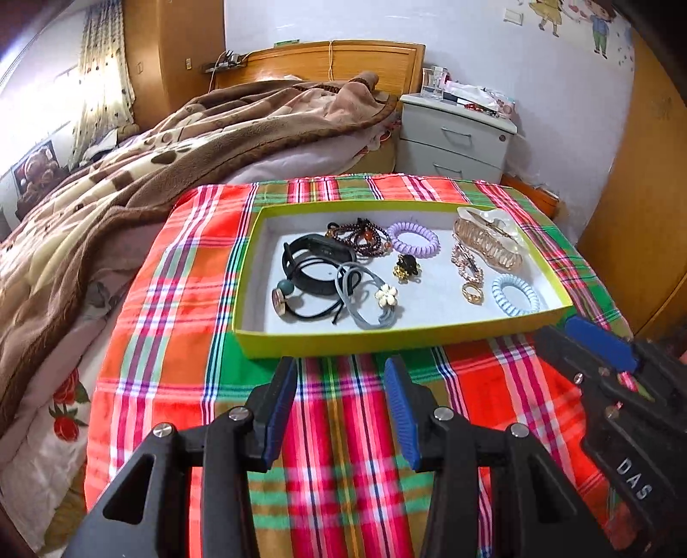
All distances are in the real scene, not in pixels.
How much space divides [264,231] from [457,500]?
249 mm

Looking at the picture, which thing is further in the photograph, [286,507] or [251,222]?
[251,222]

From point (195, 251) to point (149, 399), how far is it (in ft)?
0.517

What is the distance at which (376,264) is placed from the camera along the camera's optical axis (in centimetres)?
23.3

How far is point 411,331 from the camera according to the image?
154mm

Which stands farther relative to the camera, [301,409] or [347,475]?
[301,409]

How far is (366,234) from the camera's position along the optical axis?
0.824 ft

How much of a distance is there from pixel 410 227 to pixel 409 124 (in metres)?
0.711

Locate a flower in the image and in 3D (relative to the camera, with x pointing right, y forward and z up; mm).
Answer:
[386, 295], at (35, 196, 0)

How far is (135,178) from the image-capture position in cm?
51.0

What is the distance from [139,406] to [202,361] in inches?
2.52

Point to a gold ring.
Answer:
[472,294]

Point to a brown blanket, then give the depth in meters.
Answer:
(128, 172), 0.512 meters

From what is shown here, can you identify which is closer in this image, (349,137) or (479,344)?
(479,344)

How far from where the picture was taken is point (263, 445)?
0.066 metres

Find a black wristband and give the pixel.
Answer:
(319, 251)

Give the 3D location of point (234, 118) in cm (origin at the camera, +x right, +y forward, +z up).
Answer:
(-38.7, 75.9, 65.1)

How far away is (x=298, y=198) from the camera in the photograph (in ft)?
1.017

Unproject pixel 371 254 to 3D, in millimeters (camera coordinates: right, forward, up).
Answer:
(29, 241, 37)

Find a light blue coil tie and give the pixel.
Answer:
[514,295]

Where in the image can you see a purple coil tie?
(414, 238)

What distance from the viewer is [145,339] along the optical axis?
175 mm

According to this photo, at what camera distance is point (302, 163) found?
1.698 feet
